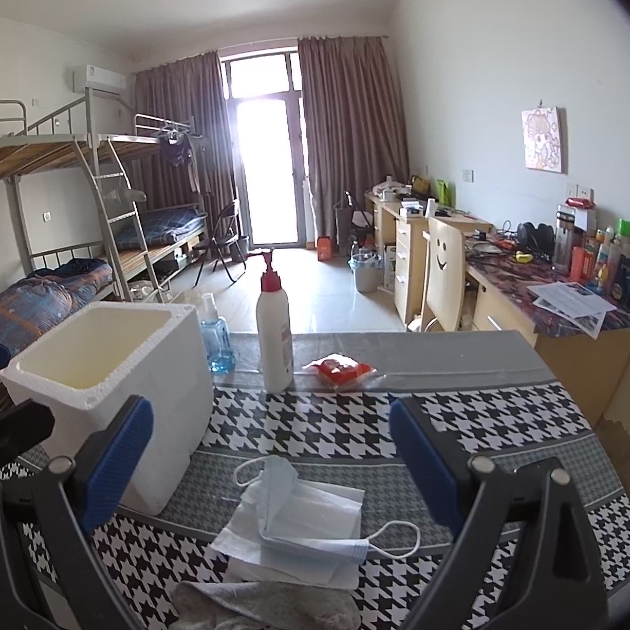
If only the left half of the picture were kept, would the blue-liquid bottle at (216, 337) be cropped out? No
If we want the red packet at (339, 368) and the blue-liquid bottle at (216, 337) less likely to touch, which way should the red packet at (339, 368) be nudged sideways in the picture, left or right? Right
